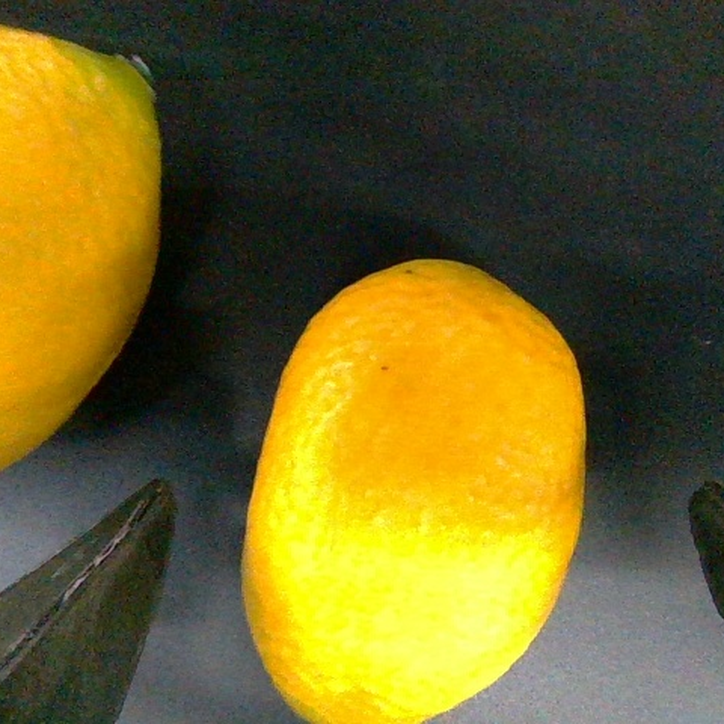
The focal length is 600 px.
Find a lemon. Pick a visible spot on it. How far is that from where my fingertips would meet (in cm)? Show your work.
Where the fingertips would meet: pixel (426, 504), depth ≈ 10.0 cm
Lemon: pixel (417, 489), depth ≈ 8.3 cm
Ahead = object depth - fingertip depth = 8.3 - 10.0 = -1.7 cm
Right of the fingertips ≈ -0.3 cm
Down from the fingertips ≈ -0.6 cm
Total distance = √(ahead² + right² + down²) = √((-1.7)² + (-0.3)² + (-0.6)²) = 1.8 cm
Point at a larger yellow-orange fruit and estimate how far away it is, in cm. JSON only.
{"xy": [2, 257], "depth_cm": 7.9}
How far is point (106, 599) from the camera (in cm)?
7.8
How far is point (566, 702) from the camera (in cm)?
13.7
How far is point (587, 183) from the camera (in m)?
0.144
